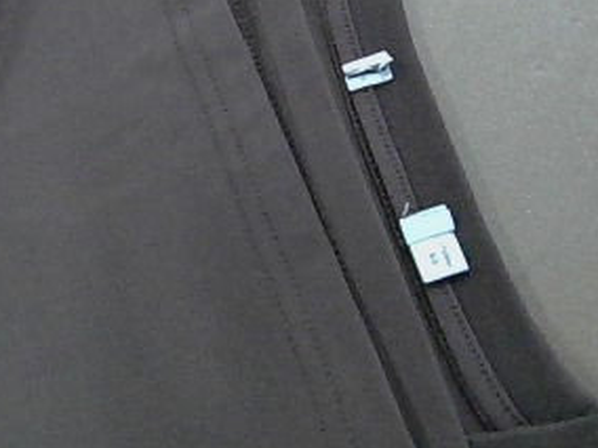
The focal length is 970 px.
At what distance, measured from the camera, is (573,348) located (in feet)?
0.797

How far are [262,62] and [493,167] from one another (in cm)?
7.5

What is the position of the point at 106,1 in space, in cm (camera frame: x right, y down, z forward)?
(-6.3, -7.3, 31.3)

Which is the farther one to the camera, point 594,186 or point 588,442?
point 594,186

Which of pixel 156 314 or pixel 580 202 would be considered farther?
pixel 156 314

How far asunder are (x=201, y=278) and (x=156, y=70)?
0.070 metres

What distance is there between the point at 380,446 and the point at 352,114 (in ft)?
0.297

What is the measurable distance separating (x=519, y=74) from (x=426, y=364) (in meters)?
0.083

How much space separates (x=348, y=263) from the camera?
0.261m

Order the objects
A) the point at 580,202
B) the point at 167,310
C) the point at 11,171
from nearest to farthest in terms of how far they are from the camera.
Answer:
the point at 580,202
the point at 167,310
the point at 11,171

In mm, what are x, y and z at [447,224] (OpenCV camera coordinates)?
(39, 0, 257)

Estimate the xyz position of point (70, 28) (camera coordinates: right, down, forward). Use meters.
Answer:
(-0.075, -0.064, 0.314)

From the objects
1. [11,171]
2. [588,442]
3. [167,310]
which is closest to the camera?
[588,442]

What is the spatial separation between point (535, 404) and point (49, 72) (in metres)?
0.182

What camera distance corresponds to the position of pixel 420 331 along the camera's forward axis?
25.0cm

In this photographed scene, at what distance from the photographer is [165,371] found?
0.271 m

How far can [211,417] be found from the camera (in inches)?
10.35

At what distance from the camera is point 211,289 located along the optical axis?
27.3cm

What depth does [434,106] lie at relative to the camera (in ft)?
0.878

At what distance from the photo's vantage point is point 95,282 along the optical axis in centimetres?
28.5

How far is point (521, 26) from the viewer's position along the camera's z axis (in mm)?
269

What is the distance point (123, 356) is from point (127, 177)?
0.054 m

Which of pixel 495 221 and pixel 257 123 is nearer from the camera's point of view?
pixel 495 221
